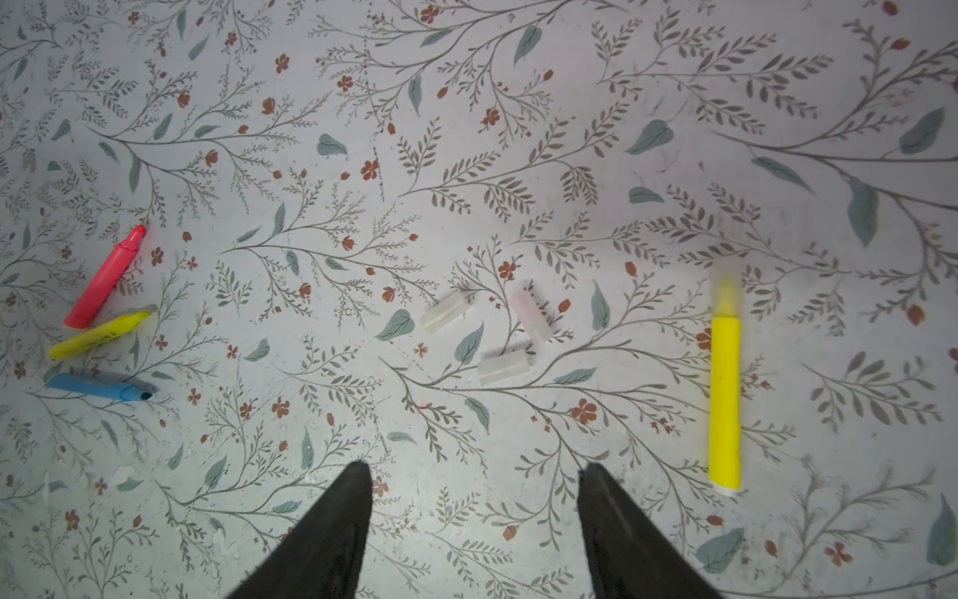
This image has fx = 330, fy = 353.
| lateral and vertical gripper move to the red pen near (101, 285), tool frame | 36.1 cm to the left and 5.4 cm down |
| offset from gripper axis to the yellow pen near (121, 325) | 33.1 cm to the left and 8.1 cm down |
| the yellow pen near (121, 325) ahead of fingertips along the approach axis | 20.9 cm |
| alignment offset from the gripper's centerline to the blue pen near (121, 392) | 32.1 cm to the left and 12.7 cm down |
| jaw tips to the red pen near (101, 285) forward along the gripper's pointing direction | 23.4 cm |
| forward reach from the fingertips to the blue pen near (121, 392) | 17.5 cm |
